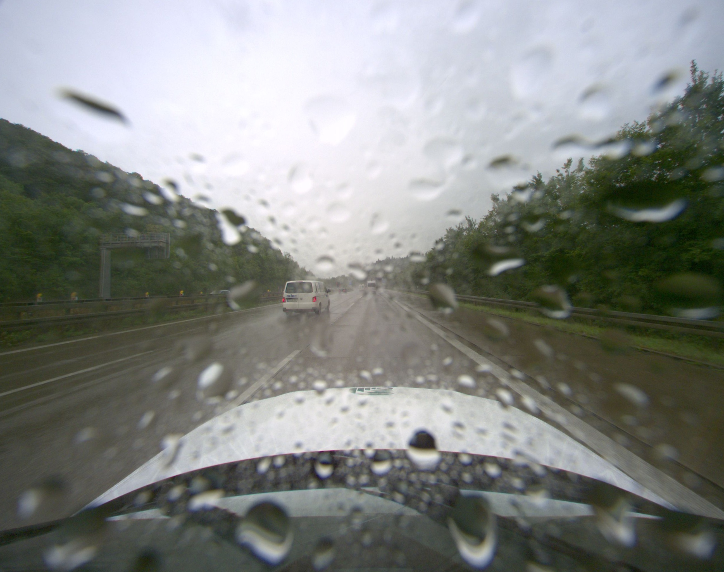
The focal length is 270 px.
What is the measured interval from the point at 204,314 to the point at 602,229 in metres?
22.1

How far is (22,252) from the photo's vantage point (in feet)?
98.1

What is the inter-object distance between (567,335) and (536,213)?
11.4 metres

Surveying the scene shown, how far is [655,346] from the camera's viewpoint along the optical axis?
18.8ft

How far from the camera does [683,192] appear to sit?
29.6 ft

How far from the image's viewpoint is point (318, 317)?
42.4 ft

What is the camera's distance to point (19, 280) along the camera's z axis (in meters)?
27.3

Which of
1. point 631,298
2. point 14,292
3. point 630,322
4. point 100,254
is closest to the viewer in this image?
point 630,322

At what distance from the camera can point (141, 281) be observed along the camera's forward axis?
42.8 m

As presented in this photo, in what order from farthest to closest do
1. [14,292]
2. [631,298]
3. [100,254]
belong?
[100,254] → [14,292] → [631,298]

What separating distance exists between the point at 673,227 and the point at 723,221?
3.59 feet

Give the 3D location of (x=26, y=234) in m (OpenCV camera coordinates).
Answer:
(-38.72, -5.62, 30.84)

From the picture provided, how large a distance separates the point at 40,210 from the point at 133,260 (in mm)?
11459

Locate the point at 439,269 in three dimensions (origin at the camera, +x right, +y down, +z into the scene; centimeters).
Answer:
(1163, -243, 4360)

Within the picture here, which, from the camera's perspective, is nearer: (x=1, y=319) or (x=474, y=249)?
(x=1, y=319)

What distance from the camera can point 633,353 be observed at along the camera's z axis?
5.73m

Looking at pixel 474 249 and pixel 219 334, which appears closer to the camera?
pixel 219 334

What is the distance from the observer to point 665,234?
10581mm

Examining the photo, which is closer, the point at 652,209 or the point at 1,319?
the point at 1,319

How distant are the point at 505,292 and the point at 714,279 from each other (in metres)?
9.68

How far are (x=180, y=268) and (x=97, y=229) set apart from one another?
48.2 ft

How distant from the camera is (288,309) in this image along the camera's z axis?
1298cm

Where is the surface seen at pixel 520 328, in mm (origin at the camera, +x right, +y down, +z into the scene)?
(5007, 1436, 8845)
